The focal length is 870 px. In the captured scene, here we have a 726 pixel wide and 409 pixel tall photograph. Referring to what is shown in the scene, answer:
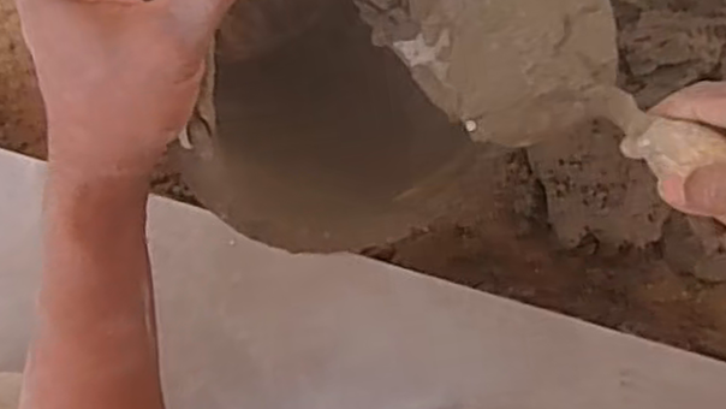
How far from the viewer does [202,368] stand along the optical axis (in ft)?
2.14

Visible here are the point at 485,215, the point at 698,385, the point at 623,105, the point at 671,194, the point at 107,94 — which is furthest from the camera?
the point at 485,215

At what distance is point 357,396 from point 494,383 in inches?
3.87

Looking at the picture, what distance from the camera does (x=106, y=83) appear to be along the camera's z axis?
336 millimetres

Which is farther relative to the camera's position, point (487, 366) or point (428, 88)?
point (487, 366)

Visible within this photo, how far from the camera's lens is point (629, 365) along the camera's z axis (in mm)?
600

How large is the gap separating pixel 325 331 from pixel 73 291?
293mm

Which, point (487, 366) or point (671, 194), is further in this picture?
point (487, 366)

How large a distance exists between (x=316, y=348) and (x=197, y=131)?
28.7cm

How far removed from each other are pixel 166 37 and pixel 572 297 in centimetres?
41.9

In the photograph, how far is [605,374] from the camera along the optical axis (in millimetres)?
602

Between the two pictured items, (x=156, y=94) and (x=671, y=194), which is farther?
(x=671, y=194)

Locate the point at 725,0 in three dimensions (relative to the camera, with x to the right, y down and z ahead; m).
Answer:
(0.257, -0.144, 0.600)

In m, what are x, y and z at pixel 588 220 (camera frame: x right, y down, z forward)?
(0.160, 0.012, 0.613)

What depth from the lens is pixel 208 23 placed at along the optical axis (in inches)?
13.24

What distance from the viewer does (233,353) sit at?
2.118 ft

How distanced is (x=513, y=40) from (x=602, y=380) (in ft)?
0.93

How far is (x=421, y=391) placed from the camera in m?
0.62

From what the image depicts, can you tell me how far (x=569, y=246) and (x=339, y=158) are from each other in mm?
180

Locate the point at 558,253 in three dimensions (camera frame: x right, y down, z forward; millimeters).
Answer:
(147, 37, 650)

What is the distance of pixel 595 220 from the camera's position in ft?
2.00

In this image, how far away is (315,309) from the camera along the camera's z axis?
2.074 feet

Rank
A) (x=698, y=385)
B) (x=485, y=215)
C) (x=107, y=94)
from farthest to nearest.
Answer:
1. (x=485, y=215)
2. (x=698, y=385)
3. (x=107, y=94)
